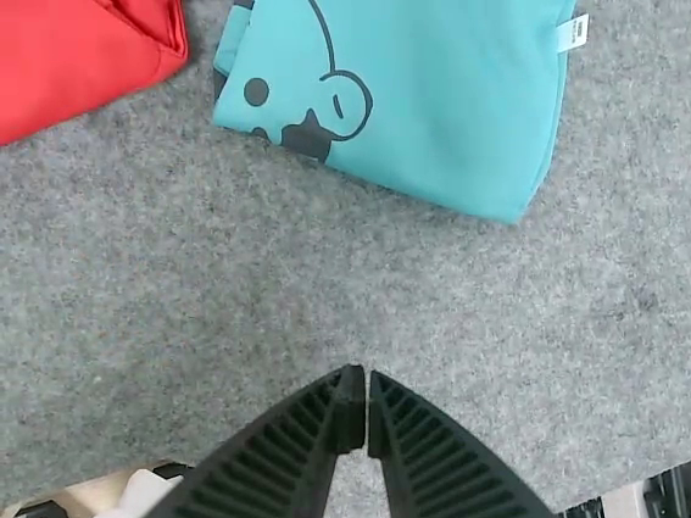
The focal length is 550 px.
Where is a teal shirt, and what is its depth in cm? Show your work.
Location: (414, 85)
Edge pixels: (225, 22), (559, 118)
Apparent size = √((559 - 225)² + (118 - 22)²) = 348 px
Physical size ≈ 15.2 cm
Distance from the camera = focal length · physical size / apparent size = 550 · 15.2 / 348 = 24.0 cm
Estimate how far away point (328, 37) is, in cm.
22.8
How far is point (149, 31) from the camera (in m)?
0.230
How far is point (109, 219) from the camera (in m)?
0.234
